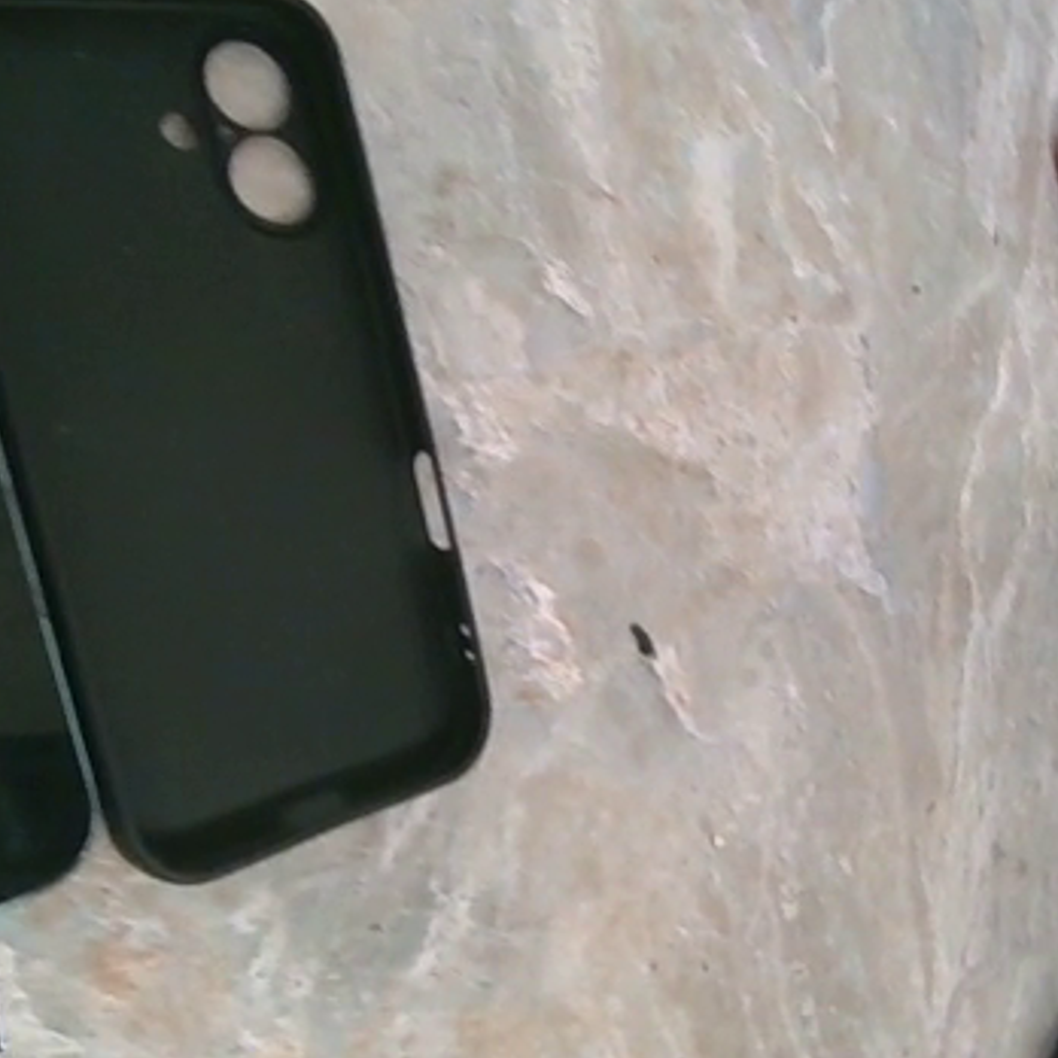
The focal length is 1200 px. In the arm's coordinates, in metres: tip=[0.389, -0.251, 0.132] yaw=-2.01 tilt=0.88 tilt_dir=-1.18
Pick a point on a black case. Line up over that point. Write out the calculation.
Black case: at (199, 418)
Going straight down, the gripper lands at: (93, 859)
Error right in the picture ≈ 0.016 m
Error up in the picture ≈ 0.074 m
Picture right, in the arm's axes = (cos(yaw), sin(yaw)) = (cos(-2.01), sin(-2.01)) = (-0.425, -0.905)
Picture up, in the arm's axes = (-sin(yaw), cos(yaw)) = (0.905, -0.425)
Move = error right * picture right + error up * picture up = 0.016 * (-0.425, -0.905) + 0.074 * (0.905, -0.425) = (0.060, -0.046) m
Goal = tip + move = (0.389, -0.251) + (0.060, -0.046) = (0.449, -0.297) m
Distance to move = sqrt(0.060^2 + (-0.046)^2) = 0.076 m
Lined up to begin with (within 0.02 m)? 0.076 >= 0.02, so no
